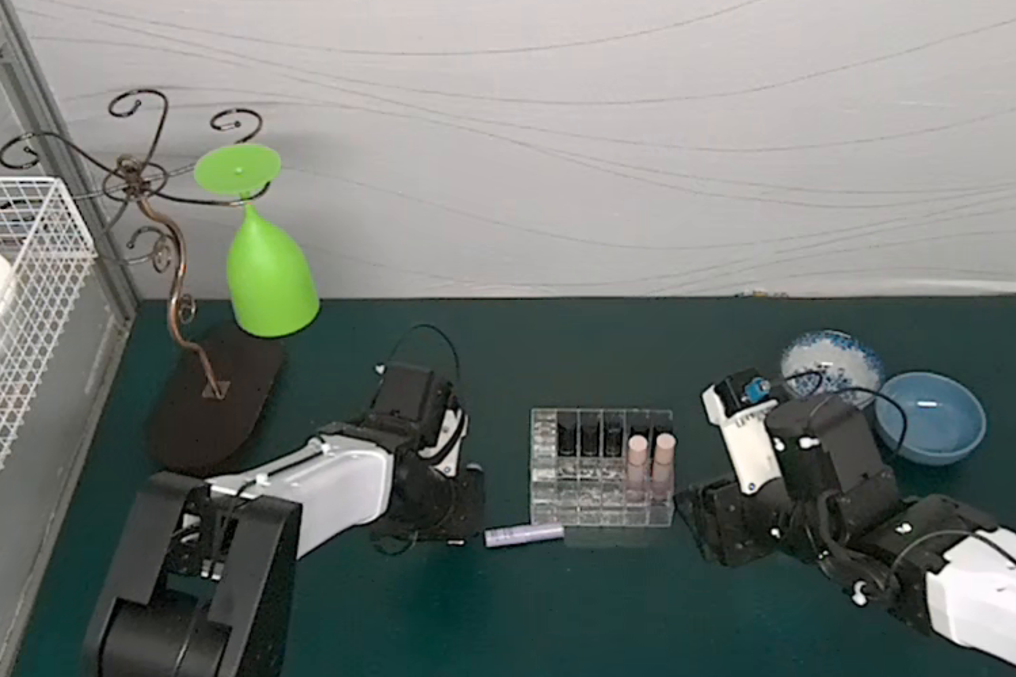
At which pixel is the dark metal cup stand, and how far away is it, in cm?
(215, 403), 111.4 cm
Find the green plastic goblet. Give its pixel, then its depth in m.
(273, 291), 0.938 m
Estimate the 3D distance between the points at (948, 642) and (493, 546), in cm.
49.9
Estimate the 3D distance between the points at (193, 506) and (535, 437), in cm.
49.7
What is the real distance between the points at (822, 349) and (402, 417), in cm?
52.9
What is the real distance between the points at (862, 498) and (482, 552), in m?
0.446
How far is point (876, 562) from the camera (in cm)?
63.7
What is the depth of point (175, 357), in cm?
115.7
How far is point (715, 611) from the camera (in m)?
0.968
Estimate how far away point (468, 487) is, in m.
0.927
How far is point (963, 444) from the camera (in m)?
1.059
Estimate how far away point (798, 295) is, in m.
1.272
